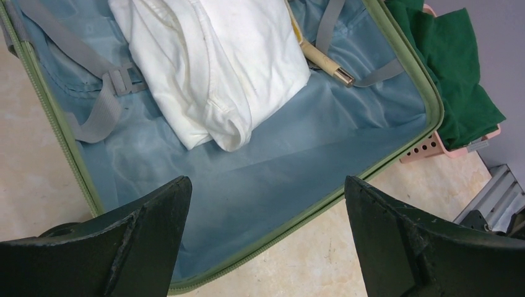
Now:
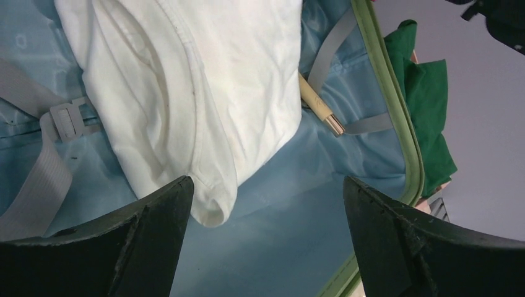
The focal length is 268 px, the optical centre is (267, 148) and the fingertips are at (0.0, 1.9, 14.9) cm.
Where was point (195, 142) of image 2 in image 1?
[210, 76]
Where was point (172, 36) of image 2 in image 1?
[184, 1]
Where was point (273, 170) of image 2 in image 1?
[291, 120]
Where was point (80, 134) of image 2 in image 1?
[129, 90]
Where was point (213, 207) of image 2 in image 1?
[230, 128]
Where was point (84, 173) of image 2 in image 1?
[133, 118]
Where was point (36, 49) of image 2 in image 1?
[99, 33]
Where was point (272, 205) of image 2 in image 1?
[293, 154]
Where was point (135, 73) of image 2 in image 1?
[162, 34]
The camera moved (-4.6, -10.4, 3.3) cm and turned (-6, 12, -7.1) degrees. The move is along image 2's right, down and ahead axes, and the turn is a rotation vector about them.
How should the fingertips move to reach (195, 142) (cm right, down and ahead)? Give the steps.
Match in image 1: (210, 76)
Lens distortion: small
Without the rotation = (210, 76) rotated by (6, -12, 7.1) degrees = (157, 28)
Disparity in y = 28 − 142 = -114 px
Pixels from centre = 28 − 148 = -120 px
Depth = (focal length × move down − pixels from centre × move ahead) ÷ disparity = (268 × (-10.4) − (-120) × 3.3) ÷ (-114) = (-2787.2 − (-396)) ÷ (-114) = -2391.2 ÷ (-114) = 21.0 cm
Right of the camera = (x − centre x) × depth ÷ focal length = (195 − 267) × 21.0 ÷ 268 = -5.6 cm
Down from the camera = (y − centre y) × depth ÷ focal length = (142 − 148) × 21.0 ÷ 268 = -0.5 cm
Offset = (right, down, depth) − fingertips = (-5.6, -0.5, 21.0) − (0.0, 1.9, 14.9) = (-5.6, -2.4, 6.1) cm
Between the fingers? no
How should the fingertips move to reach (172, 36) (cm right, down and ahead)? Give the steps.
Match in image 1: (184, 1)
Lens distortion: small
Without the rotation = (184, 1) rotated by (6, -12, 7.1) degrees = (133, -69)
Disparity in y = -69 − 36 = -105 px
Pixels from centre = -69 − 148 = -217 px
Depth = (focal length × move down − pixels from centre × move ahead) ÷ disparity = (268 × (-10.4) − (-217) × 3.3) ÷ (-105) = (-2787.2 − (-716.1)) ÷ (-105) = -2071.1 ÷ (-105) = 19.7 cm
Right of the camera = (x − centre x) × depth ÷ focal length = (172 − 267) × 19.7 ÷ 268 = -7.0 cm
Down from the camera = (y − centre y) × depth ÷ focal length = (36 − 148) × 19.7 ÷ 268 = -8.2 cm
Offset = (right, down, depth) − fingertips = (-7.0, -8.2, 19.7) − (0.0, 1.9, 14.9) = (-7.0, -10.1, 4.8) cm
Between the fingers? no
